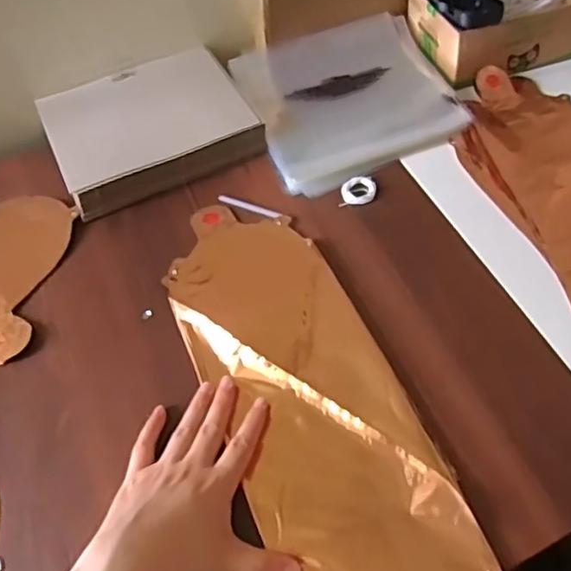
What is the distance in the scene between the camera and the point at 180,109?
2.085 ft

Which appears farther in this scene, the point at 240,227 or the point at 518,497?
the point at 240,227

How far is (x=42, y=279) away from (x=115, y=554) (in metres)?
0.29

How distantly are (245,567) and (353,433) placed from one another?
0.11 meters

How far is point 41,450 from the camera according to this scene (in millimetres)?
466

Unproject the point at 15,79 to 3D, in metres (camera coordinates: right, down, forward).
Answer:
(-0.349, -0.272, 0.816)

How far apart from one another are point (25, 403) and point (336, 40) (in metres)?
0.50

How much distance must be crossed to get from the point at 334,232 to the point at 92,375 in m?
0.24

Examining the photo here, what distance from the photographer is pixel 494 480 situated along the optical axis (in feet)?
1.31

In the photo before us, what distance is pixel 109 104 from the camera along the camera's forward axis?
2.110 ft

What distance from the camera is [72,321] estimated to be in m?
0.53

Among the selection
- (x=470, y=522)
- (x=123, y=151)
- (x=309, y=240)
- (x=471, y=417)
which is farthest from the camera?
(x=123, y=151)

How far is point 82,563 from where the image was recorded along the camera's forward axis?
363mm

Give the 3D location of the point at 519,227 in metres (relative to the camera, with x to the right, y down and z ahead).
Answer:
(0.217, -0.054, 0.523)

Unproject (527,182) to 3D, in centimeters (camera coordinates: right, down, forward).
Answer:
(23.8, -10.2, 55.2)

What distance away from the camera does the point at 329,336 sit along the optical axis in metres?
0.47

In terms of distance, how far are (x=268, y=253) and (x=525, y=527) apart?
0.994 ft

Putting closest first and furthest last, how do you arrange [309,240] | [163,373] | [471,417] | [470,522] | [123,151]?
[470,522], [471,417], [163,373], [309,240], [123,151]

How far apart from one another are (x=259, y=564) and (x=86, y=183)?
1.238ft

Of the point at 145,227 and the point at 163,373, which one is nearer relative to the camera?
the point at 163,373

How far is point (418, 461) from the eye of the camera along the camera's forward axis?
405 mm

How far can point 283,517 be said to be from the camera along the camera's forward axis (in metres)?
0.41

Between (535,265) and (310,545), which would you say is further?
(535,265)
